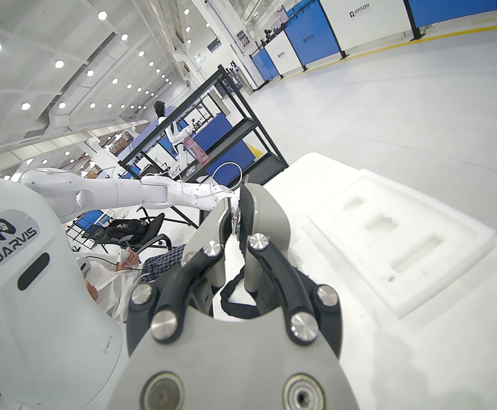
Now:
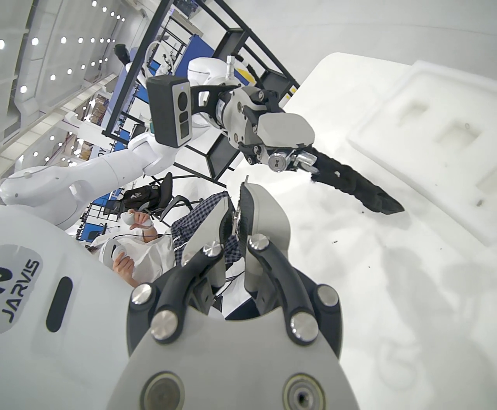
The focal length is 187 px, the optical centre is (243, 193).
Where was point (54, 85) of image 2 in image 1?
[91, 112]
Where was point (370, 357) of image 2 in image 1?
out of view
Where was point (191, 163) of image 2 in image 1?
[186, 211]
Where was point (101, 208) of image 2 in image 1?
[81, 231]
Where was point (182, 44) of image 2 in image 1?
[210, 115]
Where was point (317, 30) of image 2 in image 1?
[317, 132]
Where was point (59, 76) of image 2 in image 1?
[99, 106]
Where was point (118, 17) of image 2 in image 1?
[166, 80]
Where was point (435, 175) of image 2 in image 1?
[361, 252]
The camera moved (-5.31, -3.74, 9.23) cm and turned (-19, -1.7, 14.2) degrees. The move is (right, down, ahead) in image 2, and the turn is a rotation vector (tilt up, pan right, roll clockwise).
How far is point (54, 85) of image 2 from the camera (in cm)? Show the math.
In image 1: (91, 112)
Lens distortion: too large to triangulate
Depth by eye ≈ 446.5 cm
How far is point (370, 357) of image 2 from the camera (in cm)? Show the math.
In image 1: out of view, so can't triangulate
Depth by eye ≈ 28.4 cm
